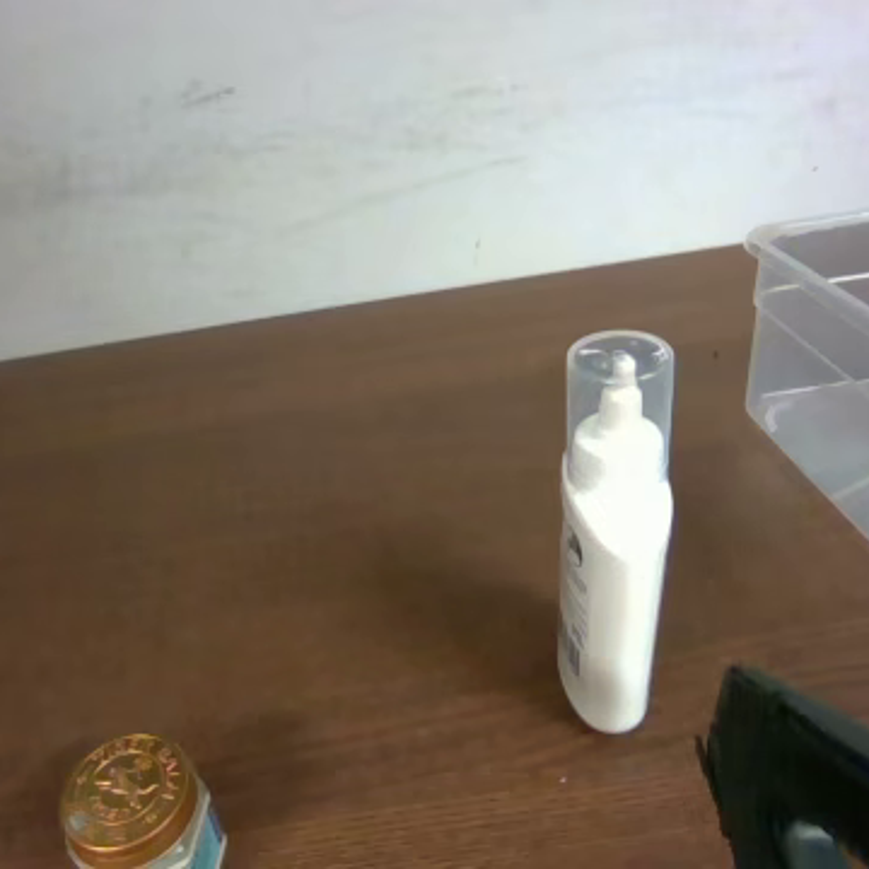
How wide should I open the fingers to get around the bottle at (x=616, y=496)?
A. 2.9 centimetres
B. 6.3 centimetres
A
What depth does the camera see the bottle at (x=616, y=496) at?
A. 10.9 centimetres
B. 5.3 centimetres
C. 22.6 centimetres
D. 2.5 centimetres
C
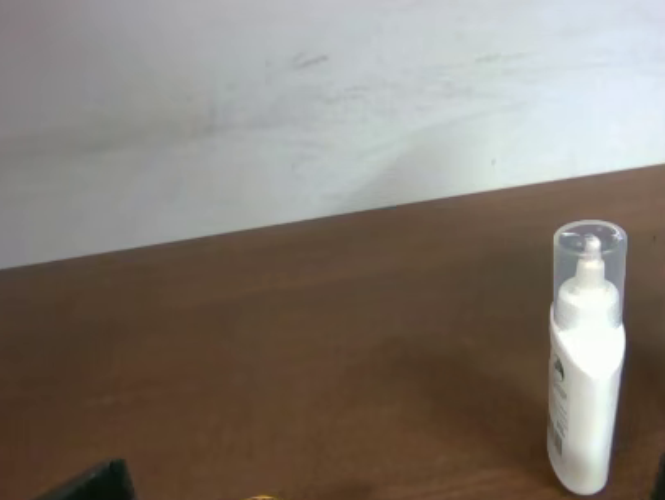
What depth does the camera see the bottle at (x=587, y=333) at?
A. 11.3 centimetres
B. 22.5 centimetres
B
